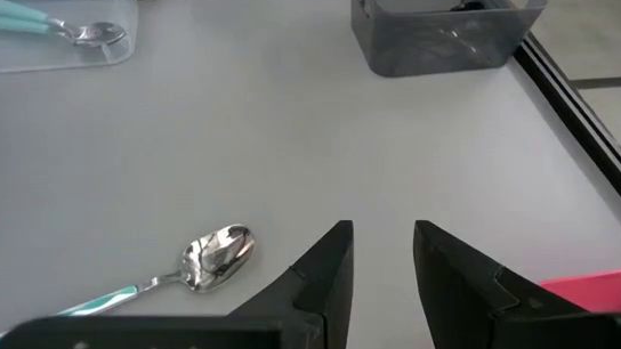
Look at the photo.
Carrying the spoon at (x=217, y=253) to the grey bin at (x=420, y=38) means a horizontal move to the right in the frame.
Considering only the image's vertical axis, the way the spoon at (x=217, y=253) lies from the grey bin at (x=420, y=38) is down.
To reach the teal handle at (x=17, y=8), the spoon at (x=217, y=253) would have to move horizontally in the image, toward the left.
The spoon at (x=217, y=253) is the target; the vertical direction the teal handle at (x=17, y=8) needs to travel in the image is down.
